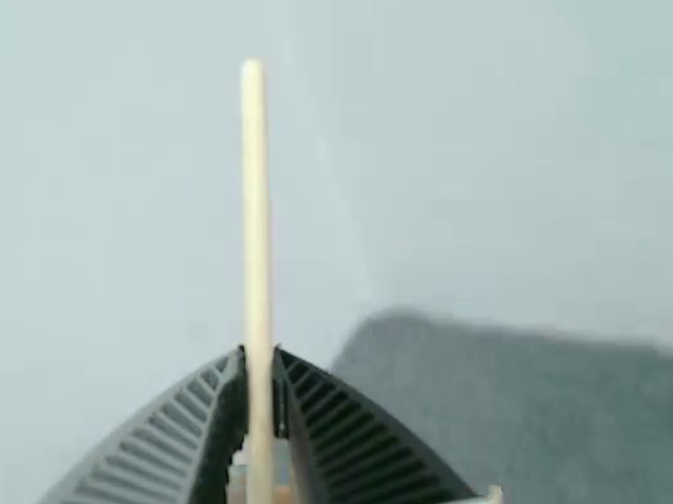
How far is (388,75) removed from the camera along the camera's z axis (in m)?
0.67

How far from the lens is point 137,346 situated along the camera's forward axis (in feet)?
1.74

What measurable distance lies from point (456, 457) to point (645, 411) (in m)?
0.19

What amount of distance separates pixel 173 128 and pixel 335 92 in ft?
0.76

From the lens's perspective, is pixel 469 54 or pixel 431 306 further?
pixel 431 306

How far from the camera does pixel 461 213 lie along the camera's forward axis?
0.70 meters

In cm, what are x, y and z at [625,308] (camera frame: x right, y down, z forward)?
(32.3, 6.3, 66.6)

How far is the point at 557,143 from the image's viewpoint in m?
0.62

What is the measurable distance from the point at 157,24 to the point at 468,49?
0.32 metres

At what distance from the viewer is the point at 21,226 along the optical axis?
0.46 m

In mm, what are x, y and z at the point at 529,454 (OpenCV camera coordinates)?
(189, 199, 577)

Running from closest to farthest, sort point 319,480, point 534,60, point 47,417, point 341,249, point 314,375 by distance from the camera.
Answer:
point 319,480 < point 314,375 < point 47,417 < point 534,60 < point 341,249

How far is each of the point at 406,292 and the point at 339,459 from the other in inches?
28.08

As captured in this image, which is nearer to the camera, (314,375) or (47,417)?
(314,375)

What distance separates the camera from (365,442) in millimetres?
96

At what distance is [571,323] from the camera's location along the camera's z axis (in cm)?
70.5

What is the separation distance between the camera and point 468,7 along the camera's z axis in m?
0.60
